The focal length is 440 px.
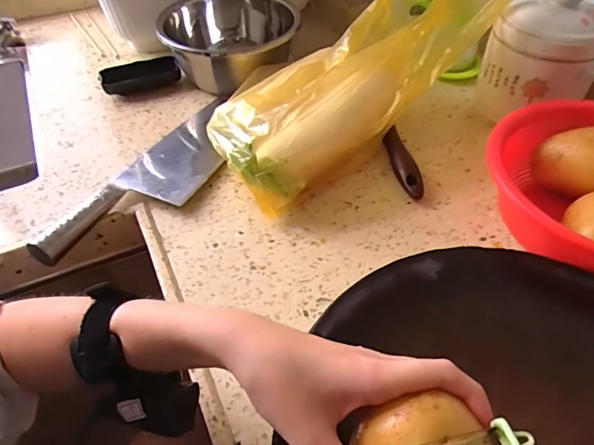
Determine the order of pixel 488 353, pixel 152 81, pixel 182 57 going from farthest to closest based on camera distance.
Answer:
1. pixel 152 81
2. pixel 182 57
3. pixel 488 353

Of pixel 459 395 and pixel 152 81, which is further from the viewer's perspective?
pixel 152 81

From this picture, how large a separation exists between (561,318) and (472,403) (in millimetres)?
170

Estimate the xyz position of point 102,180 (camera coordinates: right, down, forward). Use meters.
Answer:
(-0.231, -0.050, 0.530)

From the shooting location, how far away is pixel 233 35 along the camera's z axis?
26.59 inches

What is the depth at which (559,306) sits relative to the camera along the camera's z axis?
13.62 inches

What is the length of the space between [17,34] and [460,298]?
0.84 meters

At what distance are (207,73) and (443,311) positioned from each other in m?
0.45

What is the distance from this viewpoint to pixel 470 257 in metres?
0.38

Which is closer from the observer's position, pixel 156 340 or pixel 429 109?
pixel 156 340

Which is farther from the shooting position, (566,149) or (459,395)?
(566,149)

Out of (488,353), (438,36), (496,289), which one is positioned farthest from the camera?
(438,36)

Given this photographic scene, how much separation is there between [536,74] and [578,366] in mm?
337

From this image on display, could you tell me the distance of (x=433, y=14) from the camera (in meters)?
0.48

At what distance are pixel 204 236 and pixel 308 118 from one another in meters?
0.17

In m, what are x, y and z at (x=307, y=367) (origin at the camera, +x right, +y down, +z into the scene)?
(0.006, 0.073, 0.222)

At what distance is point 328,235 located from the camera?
18.18 inches

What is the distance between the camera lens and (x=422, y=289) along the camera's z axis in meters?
0.36

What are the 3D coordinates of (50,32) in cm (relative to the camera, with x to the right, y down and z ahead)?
(-44.3, -34.4, 80.8)

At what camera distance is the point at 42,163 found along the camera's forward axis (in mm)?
560

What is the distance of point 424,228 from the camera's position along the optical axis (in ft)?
1.52

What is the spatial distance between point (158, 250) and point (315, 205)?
17.3 centimetres

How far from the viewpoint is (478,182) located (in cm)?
50.7
